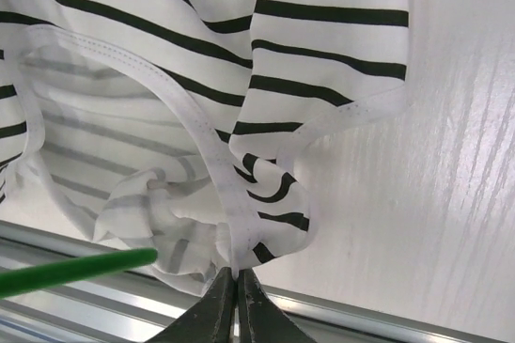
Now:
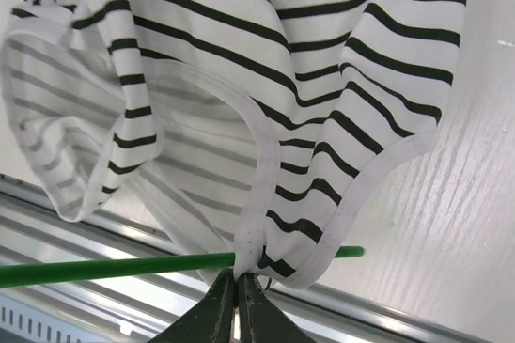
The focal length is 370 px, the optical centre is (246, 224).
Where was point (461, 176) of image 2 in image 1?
[486, 119]
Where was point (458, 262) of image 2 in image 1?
[498, 247]
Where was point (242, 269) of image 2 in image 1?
moved
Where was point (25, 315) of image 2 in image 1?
out of view
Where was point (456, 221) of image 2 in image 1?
[486, 188]
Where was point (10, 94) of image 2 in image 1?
out of view
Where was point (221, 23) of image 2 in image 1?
out of view
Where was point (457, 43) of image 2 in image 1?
out of view
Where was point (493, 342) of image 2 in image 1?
out of view
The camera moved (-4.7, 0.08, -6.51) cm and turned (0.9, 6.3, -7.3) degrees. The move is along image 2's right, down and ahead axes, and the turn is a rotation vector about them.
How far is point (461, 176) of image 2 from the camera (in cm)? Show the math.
Match in image 1: (486, 119)
Lens distortion: small
Without the rotation = (486, 119) rotated by (-0.9, -6.3, 7.3) degrees = (441, 158)
Shift in x = 441 - 461 = -20 px
Pixels from centre = 441 - 246 = 195 px
Depth = (focal length * move right - pixels from centre * move ahead) / shift = (370 * (-4.7) - 195 * (-6.51)) / (-20) = (-1739 - (-1269.45)) / (-20) = -469.55 / (-20) = 23.5 cm
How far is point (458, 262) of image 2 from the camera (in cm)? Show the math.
Match in image 1: (498, 247)
Lens distortion: small
Without the rotation = (498, 247) rotated by (-0.9, -6.3, 7.3) degrees = (438, 279)
Shift in x = 438 - 458 = -20 px
Pixels from centre = 438 - 246 = 192 px
Depth = (focal length * move right - pixels from centre * move ahead) / shift = (370 * (-4.7) - 192 * (-6.51)) / (-20) = (-1739 - (-1249.92)) / (-20) = -489.08 / (-20) = 24.5 cm
